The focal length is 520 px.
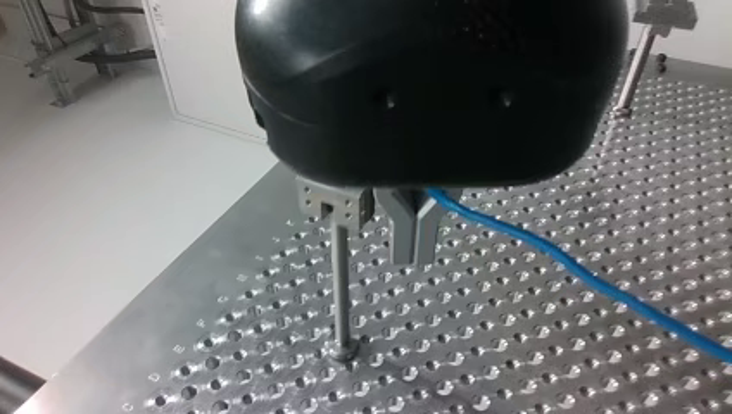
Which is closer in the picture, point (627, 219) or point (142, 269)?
point (627, 219)

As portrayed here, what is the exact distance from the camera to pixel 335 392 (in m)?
0.28

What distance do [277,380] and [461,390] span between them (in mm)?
100

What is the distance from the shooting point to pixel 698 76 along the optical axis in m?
0.57

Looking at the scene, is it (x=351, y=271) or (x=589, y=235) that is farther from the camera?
(x=589, y=235)

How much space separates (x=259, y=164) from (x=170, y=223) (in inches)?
12.76

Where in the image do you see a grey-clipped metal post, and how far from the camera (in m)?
(344, 285), 0.264 m

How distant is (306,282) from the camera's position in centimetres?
33.9

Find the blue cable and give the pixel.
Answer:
(563,259)

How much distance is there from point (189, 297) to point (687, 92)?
0.52 metres

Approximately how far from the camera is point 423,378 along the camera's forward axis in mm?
287

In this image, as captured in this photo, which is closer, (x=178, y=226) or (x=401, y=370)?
(x=401, y=370)

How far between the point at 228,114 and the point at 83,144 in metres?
0.46

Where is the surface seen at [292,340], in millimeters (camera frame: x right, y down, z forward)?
(-46, 68, 305)

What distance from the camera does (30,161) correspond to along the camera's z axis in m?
1.58

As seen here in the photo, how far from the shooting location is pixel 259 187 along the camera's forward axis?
41.3 centimetres

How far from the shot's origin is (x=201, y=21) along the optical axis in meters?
1.46

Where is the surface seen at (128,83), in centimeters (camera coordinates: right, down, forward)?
(-89.3, -51.3, 193.4)

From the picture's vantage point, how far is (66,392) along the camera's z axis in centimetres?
27.6
